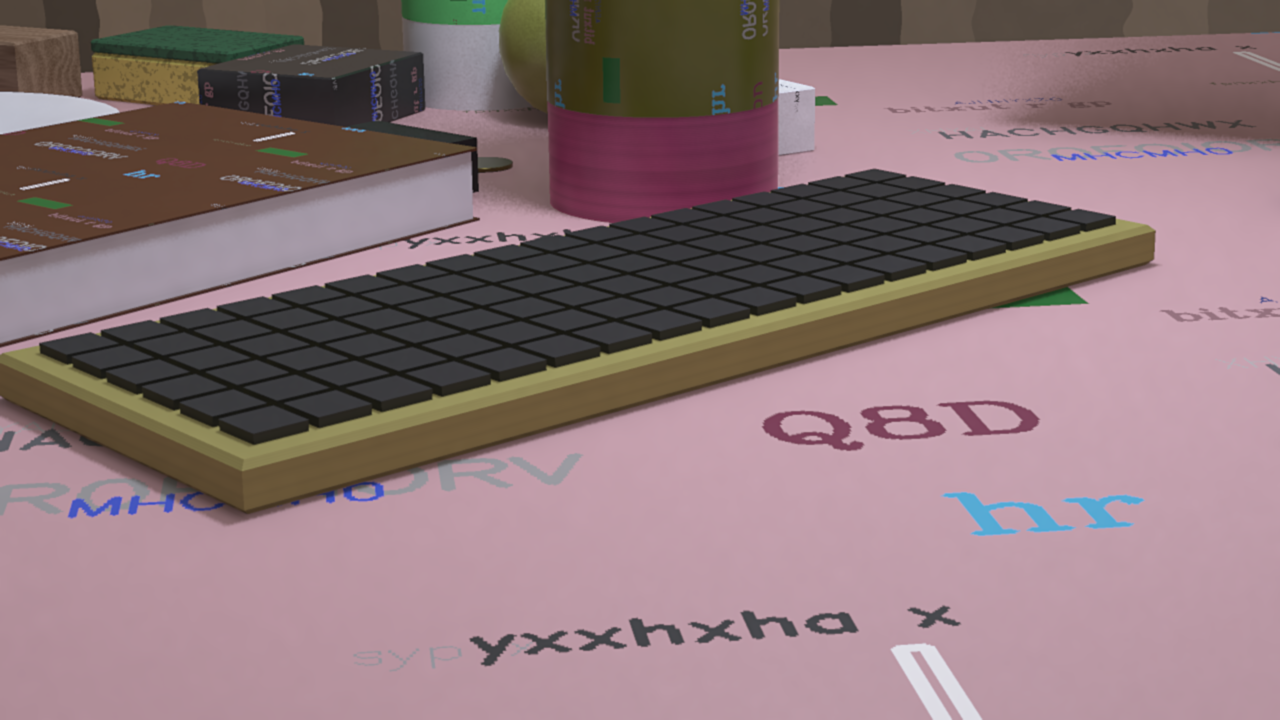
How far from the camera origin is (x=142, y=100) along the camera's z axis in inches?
43.29

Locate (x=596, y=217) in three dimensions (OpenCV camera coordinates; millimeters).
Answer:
(-16, -53, 850)

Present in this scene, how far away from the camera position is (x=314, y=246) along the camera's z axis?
2.603 ft

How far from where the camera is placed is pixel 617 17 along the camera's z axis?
0.824 m

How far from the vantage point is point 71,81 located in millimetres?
1112

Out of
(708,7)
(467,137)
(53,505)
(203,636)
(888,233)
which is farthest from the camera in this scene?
(467,137)

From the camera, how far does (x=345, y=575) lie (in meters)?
0.515

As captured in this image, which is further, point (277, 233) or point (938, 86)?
point (938, 86)

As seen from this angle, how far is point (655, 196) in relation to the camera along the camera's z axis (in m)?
0.840

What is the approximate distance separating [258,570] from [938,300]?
0.267m

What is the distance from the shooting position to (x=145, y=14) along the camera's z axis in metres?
3.816

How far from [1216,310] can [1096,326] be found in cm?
4.4

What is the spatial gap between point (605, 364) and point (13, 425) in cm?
16.2

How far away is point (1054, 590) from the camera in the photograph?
502mm

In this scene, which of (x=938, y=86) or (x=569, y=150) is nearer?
(x=569, y=150)

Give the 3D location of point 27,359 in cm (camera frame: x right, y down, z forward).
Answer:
(-16.9, 0.0, 63.5)

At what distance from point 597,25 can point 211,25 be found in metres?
3.052
